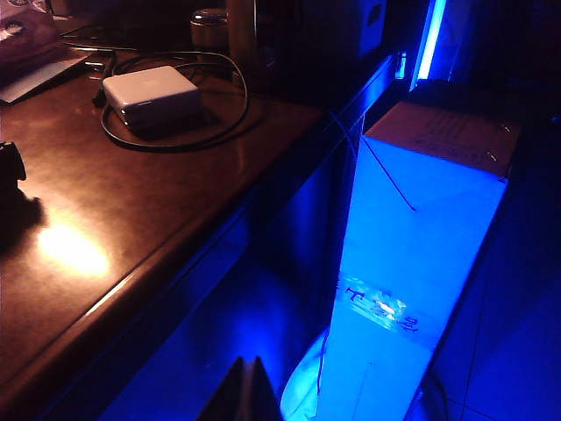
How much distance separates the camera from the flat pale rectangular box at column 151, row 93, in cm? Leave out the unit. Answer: 39.8
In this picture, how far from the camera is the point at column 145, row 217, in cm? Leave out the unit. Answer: 29.3
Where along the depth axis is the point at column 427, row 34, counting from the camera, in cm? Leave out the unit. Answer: 63.0
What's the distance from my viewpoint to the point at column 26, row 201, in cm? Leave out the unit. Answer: 30.5
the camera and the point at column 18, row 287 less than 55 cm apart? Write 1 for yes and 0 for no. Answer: 1
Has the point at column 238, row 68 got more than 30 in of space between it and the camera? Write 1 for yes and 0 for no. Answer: 0
